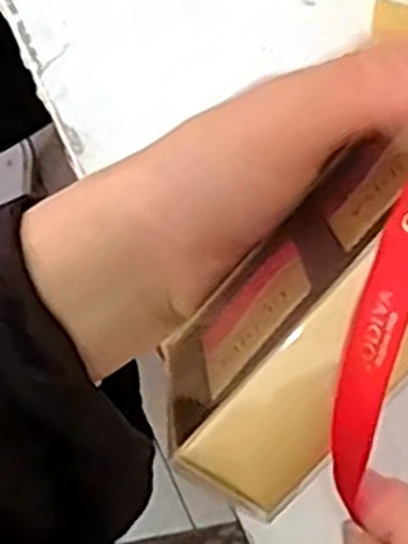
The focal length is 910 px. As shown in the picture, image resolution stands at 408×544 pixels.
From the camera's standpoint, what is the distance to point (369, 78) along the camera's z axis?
197 mm

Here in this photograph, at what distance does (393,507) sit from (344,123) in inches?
3.59

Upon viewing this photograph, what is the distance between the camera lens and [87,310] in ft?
0.871

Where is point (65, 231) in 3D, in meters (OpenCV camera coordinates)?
(-0.038, -0.011, 0.256)

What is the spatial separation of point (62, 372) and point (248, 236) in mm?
77

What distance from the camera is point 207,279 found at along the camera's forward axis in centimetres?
25.4

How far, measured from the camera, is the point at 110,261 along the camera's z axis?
257mm

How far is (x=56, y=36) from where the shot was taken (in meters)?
0.437

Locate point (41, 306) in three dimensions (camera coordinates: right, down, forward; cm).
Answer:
(-4.6, 1.0, 26.5)

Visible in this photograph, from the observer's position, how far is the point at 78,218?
0.833 ft

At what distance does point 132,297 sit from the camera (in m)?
0.263

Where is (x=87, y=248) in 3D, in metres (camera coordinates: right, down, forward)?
(-0.032, -0.007, 0.255)

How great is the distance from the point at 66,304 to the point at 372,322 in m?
0.102

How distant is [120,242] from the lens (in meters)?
0.253

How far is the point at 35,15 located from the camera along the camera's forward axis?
0.447 metres
